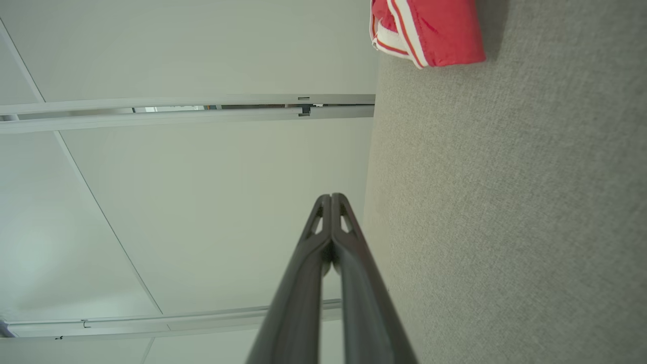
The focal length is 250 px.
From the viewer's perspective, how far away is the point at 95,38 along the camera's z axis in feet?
1.998

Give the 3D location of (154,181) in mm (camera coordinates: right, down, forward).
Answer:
(-555, -1, 811)

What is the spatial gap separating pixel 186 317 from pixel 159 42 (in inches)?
45.08

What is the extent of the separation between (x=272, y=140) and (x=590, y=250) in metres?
0.763

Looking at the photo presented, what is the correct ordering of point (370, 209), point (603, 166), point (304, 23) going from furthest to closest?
point (304, 23) > point (370, 209) > point (603, 166)

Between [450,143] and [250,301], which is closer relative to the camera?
[450,143]

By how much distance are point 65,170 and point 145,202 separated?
0.252 m

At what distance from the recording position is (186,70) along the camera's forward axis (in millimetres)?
674

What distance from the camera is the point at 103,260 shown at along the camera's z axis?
0.943 meters

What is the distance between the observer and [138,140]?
742mm

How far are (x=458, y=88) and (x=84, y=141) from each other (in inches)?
38.57

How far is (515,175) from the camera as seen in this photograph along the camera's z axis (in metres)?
0.153

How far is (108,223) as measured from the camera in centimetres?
86.8

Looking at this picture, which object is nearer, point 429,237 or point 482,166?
point 482,166

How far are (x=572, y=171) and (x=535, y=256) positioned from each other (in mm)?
55

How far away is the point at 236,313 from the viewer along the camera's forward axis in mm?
1170

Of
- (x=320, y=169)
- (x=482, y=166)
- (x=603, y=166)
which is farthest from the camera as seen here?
(x=320, y=169)

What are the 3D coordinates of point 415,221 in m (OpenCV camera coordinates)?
(0.103, 0.045, 0.280)

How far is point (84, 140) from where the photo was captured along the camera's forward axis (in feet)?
2.363

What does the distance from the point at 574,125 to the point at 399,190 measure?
20.7 cm

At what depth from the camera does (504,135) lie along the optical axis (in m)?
0.159

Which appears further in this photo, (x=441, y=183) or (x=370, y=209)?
(x=370, y=209)

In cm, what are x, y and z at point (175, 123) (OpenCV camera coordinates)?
(-43.9, -17.3, 73.2)
